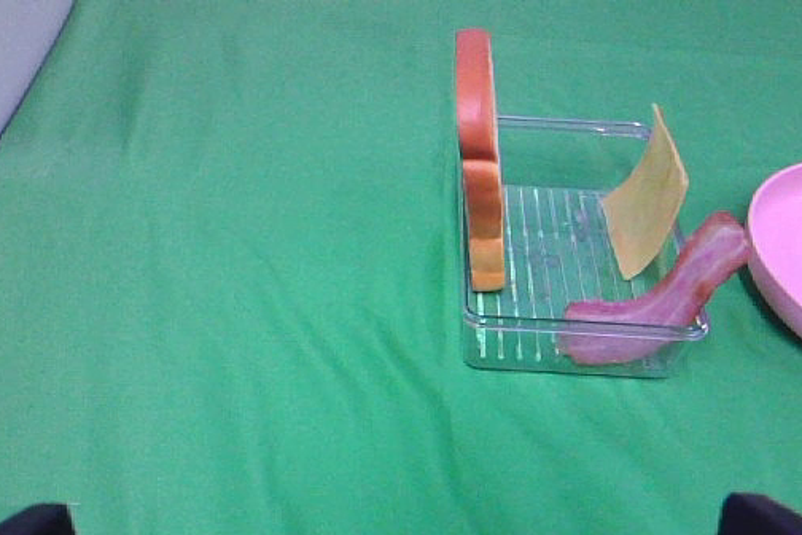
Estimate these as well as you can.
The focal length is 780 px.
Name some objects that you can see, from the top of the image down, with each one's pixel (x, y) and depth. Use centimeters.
orange toy food: [474, 85]; 43.5 cm
clear plastic basket: [556, 174]; 57.6 cm
tan flat toy food: [642, 212]; 51.6 cm

